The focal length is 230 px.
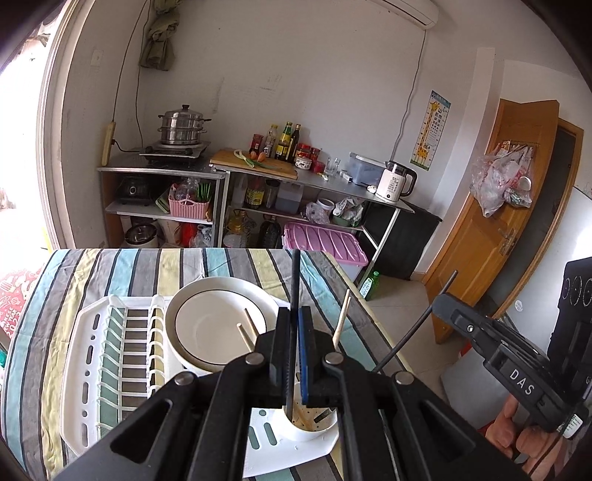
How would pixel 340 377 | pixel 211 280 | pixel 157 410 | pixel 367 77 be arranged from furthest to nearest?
pixel 367 77 > pixel 211 280 > pixel 340 377 > pixel 157 410

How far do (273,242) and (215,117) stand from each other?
3.102ft

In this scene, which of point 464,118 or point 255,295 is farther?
point 464,118

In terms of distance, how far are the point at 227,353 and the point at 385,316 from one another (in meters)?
1.488

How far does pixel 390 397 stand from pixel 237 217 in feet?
4.860

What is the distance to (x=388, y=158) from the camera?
1503 millimetres

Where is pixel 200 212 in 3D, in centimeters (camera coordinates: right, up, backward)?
(-46.9, 21.6, -108.5)

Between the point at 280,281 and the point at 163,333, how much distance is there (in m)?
0.260

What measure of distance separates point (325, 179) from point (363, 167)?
11.65 inches

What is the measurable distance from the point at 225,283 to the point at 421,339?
1.573 meters

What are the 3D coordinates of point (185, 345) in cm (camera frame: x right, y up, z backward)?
(-12.3, -10.5, -22.7)

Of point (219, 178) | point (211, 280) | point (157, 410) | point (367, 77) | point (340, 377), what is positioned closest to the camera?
point (157, 410)

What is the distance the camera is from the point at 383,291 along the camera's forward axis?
1.736 metres

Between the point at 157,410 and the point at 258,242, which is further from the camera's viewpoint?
the point at 258,242

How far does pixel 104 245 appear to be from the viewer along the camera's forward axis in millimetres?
1035

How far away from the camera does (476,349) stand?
0.103 meters

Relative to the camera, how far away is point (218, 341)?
0.265m

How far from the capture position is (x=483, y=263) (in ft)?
3.733

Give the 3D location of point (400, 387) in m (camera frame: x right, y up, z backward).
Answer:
(0.036, -0.044, -0.061)

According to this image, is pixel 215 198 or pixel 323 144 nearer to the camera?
pixel 215 198

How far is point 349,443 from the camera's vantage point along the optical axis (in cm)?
4.4

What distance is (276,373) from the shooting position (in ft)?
0.243

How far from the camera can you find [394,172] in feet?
3.727
